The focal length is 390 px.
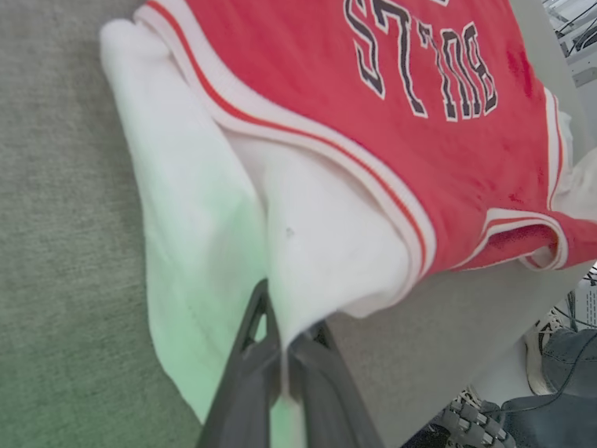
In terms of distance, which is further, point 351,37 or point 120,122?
point 351,37

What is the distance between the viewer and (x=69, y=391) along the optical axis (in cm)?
9.8

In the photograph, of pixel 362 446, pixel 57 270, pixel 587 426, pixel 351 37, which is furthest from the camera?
pixel 587 426

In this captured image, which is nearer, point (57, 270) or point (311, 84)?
point (57, 270)

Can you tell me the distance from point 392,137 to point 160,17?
3.94 inches

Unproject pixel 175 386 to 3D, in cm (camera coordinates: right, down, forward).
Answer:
(-3.7, 4.9, 11.4)

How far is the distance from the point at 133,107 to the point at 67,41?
0.029 meters

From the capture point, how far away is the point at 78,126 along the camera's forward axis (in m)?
0.105

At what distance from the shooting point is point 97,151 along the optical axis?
10.7 centimetres

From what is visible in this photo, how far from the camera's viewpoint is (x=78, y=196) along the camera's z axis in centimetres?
10.3

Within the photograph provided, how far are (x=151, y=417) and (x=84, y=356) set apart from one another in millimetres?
27

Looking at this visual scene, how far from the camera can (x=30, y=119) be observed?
9.9 cm

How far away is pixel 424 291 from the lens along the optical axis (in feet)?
0.641

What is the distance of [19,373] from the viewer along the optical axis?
0.092m

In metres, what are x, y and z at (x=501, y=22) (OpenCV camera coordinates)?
(0.154, -0.153, 0.298)

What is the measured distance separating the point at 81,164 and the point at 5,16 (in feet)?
0.143

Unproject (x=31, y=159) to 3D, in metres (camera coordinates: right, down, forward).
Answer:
(-0.069, -0.017, 0.098)

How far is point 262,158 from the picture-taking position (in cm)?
11.8

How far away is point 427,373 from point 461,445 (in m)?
0.378

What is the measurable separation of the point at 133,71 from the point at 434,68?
16.8cm

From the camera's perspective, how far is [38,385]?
9.4 cm

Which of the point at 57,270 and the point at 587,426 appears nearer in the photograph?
the point at 57,270

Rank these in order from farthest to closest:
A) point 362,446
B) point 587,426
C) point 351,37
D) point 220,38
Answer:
1. point 587,426
2. point 351,37
3. point 220,38
4. point 362,446
